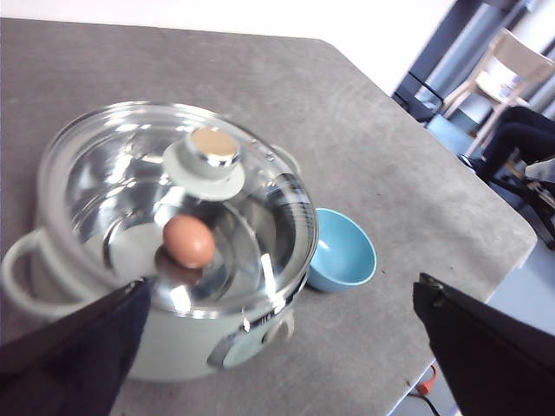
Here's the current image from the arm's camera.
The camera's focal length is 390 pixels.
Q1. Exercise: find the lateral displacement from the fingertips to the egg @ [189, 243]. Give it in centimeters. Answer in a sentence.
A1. The sideways correction needed to align the end effector with the egg @ [189, 243] is 9.6 centimeters left.

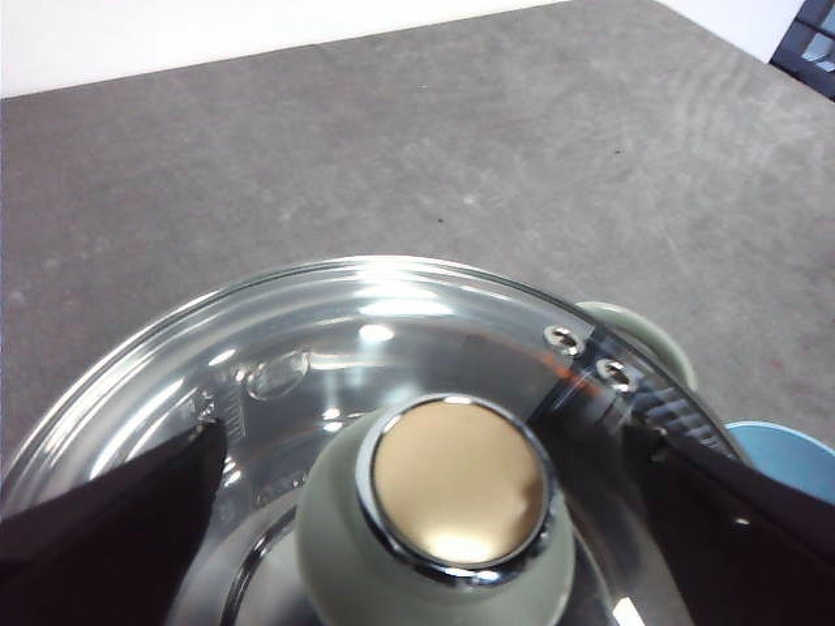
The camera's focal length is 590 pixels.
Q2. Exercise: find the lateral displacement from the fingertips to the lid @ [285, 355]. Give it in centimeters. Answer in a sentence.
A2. The sideways correction needed to align the end effector with the lid @ [285, 355] is 5.5 centimeters left.

